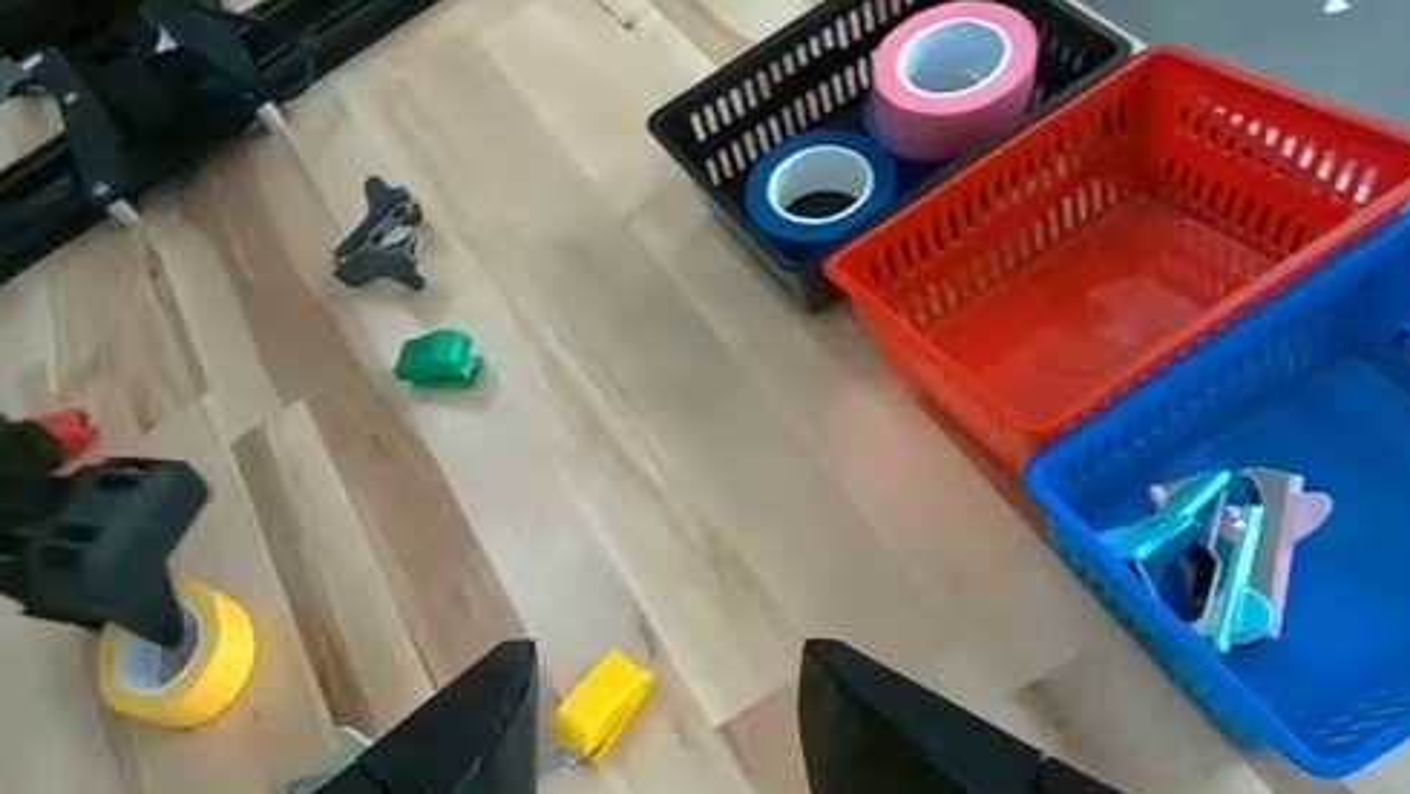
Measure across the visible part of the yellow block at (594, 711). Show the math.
Actual span ≈ 4.1 cm
Endpoints: (567, 746), (637, 658)
Span in pixels = √((637 - 567)² + (746 - 658)²) = 112 px
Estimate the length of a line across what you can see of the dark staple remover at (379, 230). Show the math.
Actual span ≈ 5.2 cm
Endpoints: (379, 176), (379, 280)
Span in pixels = 280 - 176 = 104 px
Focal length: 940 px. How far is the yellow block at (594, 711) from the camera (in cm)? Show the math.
Distance from the camera = focal length × actual span / span in pixels = 940 × 4.1 / 112 = 34.4 cm
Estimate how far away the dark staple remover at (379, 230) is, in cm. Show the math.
Distance from the camera = focal length × actual span / span in pixels = 940 × 5.2 / 104 = 47.0 cm
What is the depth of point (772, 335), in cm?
40.3
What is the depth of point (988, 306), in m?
0.37
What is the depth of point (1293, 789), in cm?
28.1
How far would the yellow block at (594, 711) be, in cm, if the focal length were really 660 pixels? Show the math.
Distance from the camera = focal length × actual span / span in pixels = 660 × 4.1 / 112 = 24.2 cm
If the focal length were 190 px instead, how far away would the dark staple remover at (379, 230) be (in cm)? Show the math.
Distance from the camera = focal length × actual span / span in pixels = 190 × 5.2 / 104 = 9.5 cm
